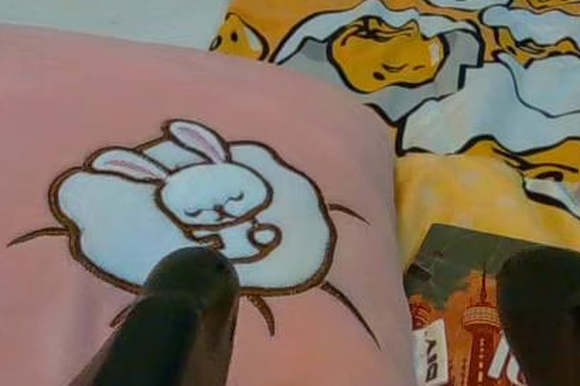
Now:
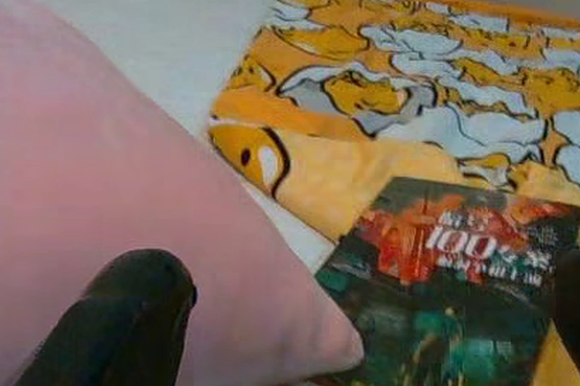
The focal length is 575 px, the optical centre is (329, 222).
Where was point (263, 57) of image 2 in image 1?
[251, 10]
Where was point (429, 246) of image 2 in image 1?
[494, 376]
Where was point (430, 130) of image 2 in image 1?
[479, 111]
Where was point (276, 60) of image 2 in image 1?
[268, 11]
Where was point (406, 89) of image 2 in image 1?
[442, 38]
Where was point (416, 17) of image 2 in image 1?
out of view
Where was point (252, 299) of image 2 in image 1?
out of view
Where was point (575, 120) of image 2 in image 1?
out of view
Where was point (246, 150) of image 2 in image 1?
hidden
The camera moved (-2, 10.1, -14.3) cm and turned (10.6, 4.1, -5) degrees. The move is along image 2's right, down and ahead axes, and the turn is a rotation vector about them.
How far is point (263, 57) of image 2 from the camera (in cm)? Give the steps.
Same point in image 1: (251, 10)
Lens distortion: small
Without the rotation = (251, 10) rotated by (-10.6, -4.1, 5) degrees = (227, 115)
Disparity in y = 115 - 57 = 58 px
Pixels from centre = 115 - 222 = -107 px
Depth = (focal length * move down - pixels from centre * move ahead) / disparity = (575 * 10.1 - (-107) * (-14.3)) / 58 = (5807.5 - 1530.1) / 58 = 4277.4 / 58 = 73.7 cm
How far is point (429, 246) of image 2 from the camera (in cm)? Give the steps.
Same point in image 1: (494, 376)
Lens distortion: small
Without the rotation = (494, 376) rotated by (-10.6, -4.1, 5) degrees = (441, 507)
Disparity in y = 507 - 246 = 261 px
Pixels from centre = 507 - 222 = 285 px
Depth = (focal length * move down - pixels from centre * move ahead) / disparity = (575 * 10.1 - 285 * (-14.3)) / 261 = (5807.5 - (-4075.5)) / 261 = 9883 / 261 = 37.9 cm
